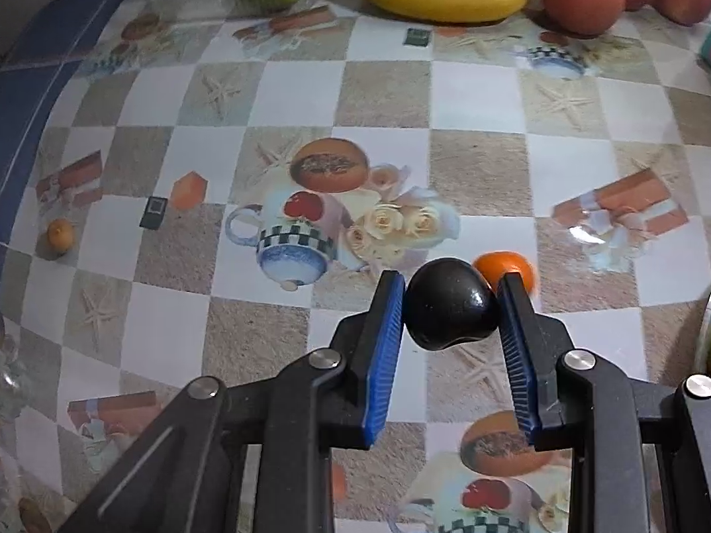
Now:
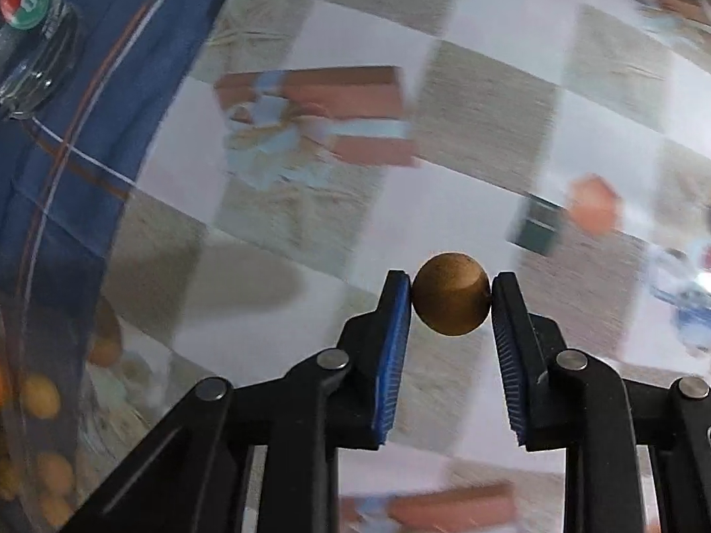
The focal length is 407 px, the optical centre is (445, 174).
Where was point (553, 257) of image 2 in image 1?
[160, 229]
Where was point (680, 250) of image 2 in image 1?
[259, 204]
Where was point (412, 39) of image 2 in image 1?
[106, 132]
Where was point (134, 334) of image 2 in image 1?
[8, 322]
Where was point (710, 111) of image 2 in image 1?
[301, 89]
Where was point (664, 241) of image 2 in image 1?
[244, 200]
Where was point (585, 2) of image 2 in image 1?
[200, 62]
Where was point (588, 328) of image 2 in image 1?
[184, 272]
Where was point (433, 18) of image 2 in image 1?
[115, 115]
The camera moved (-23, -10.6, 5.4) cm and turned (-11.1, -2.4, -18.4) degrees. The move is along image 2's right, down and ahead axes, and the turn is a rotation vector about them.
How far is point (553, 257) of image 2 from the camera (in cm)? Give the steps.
Same point in image 1: (160, 229)
Lens distortion: too large to triangulate
Estimated depth ≈ 17.9 cm
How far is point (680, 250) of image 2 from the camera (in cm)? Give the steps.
Same point in image 1: (259, 204)
Lens distortion: too large to triangulate
Estimated depth ≈ 19.0 cm
